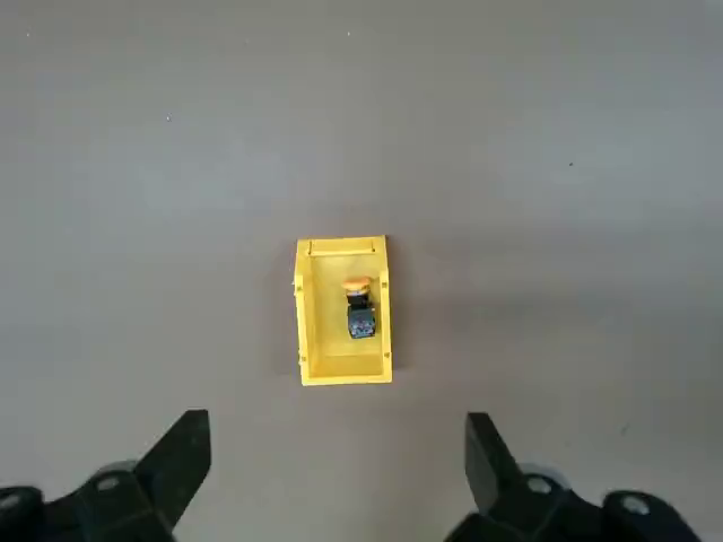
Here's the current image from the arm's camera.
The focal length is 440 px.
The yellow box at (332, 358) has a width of 11.2 cm.
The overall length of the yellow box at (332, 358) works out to 18.4 cm.
